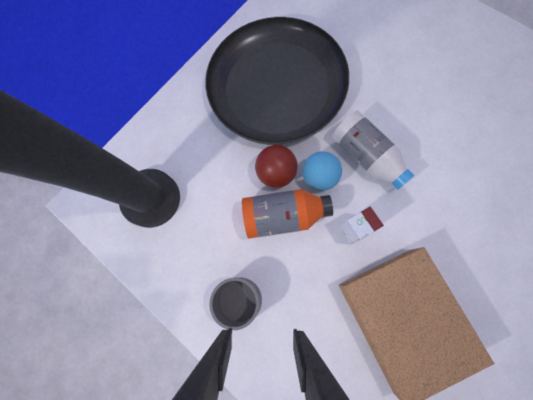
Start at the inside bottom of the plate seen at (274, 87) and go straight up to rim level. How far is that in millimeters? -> 26 mm.
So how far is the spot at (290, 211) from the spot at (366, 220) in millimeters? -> 96 mm.
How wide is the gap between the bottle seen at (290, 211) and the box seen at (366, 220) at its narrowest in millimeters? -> 17 mm.
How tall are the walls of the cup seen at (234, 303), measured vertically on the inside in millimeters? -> 43 mm.
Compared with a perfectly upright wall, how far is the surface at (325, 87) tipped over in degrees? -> 88°.
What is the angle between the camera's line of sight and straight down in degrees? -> 14°.
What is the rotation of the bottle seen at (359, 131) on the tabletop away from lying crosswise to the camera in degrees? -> 50°.
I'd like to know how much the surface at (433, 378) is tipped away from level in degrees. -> 0°.
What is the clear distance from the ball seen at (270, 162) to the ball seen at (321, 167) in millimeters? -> 7 mm.
